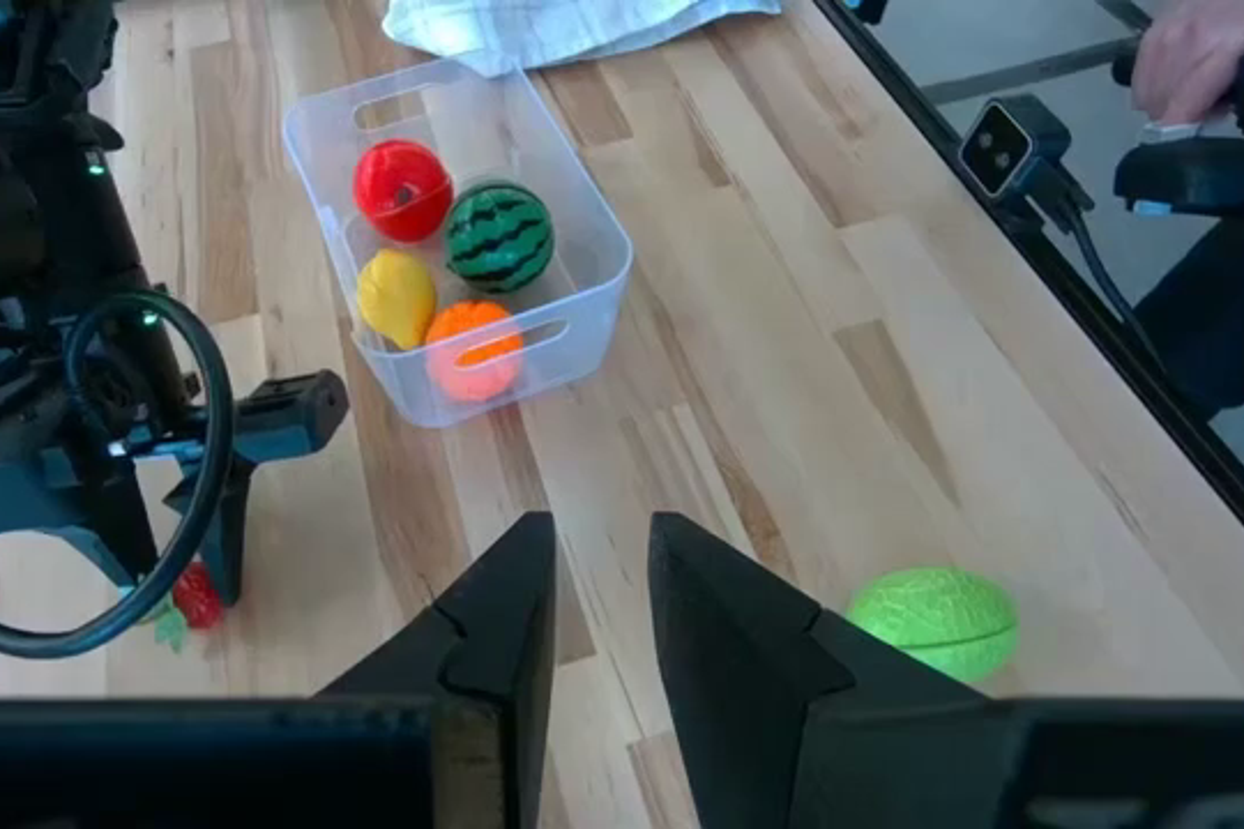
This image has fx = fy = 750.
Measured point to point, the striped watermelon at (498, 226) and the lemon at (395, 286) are 6.3 cm apart.
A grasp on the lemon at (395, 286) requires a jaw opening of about 4.3 cm.
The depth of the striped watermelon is 39.6 cm.
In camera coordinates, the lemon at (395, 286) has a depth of 38.9 cm.
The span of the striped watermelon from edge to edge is 5.7 cm.
